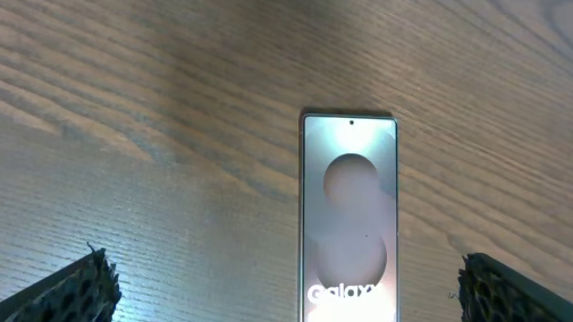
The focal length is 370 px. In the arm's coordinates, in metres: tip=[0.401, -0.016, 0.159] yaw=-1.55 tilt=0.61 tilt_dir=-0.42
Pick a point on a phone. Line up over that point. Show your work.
Phone: pixel (348, 159)
Where the gripper would land: (208, 216)
Offset right in the picture ≈ 0.100 m
Offset up in the picture ≈ 0.041 m
Picture right, in the arm's axes = (cos(yaw), sin(yaw)) = (cos(-1.55), sin(-1.55)) = (0.021, -1.000)
Picture up, in the arm's axes = (-sin(yaw), cos(yaw)) = (1.000, 0.021)
Move = offset right × picture right + offset up × picture up = 0.100 × (0.021, -1.000) + 0.041 × (1.000, 0.021) = (0.043, -0.099) m
Goal = tip + move = (0.401, -0.016) + (0.043, -0.099) = (0.444, -0.115) m
Length of the move = √(0.043² + (-0.099)²) = 0.108 m
Already lined up (within 0.02 m)? 0.108 ≥ 0.02, so no
